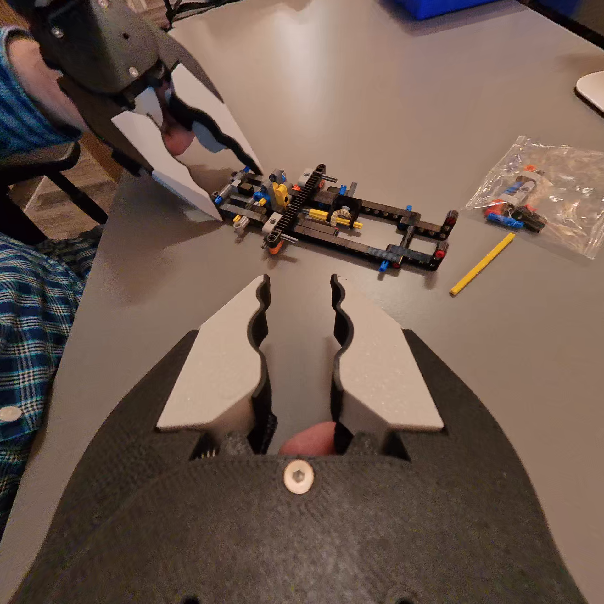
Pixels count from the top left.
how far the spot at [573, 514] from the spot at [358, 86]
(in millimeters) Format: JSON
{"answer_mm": 434}
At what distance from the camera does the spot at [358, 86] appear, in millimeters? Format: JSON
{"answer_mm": 326}
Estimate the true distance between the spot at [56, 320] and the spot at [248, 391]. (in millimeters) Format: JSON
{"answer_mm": 237}
